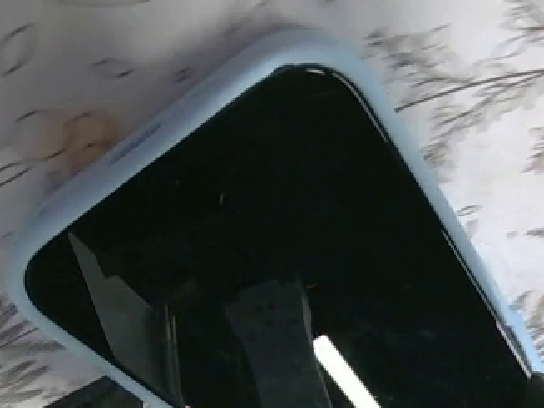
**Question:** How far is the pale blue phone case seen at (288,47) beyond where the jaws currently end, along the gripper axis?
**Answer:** 0.7 in

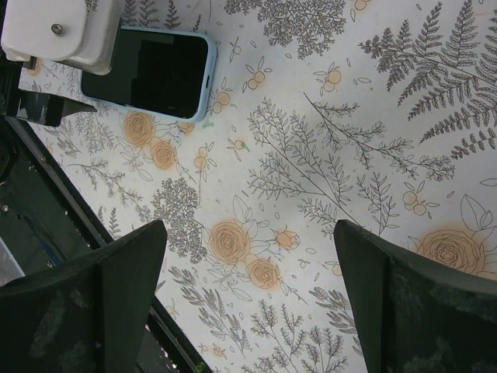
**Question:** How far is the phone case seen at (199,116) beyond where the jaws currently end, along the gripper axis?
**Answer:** 5.5 in

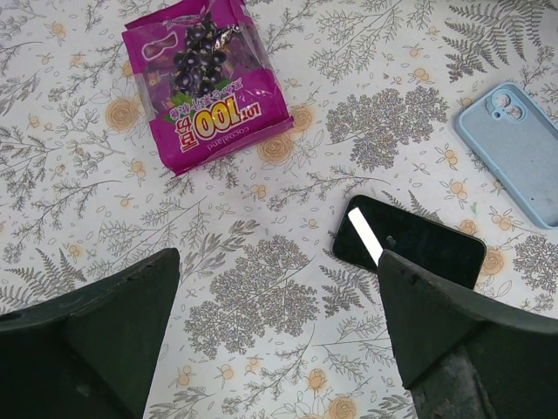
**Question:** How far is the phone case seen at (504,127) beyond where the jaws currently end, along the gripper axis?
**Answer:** 8.6 in

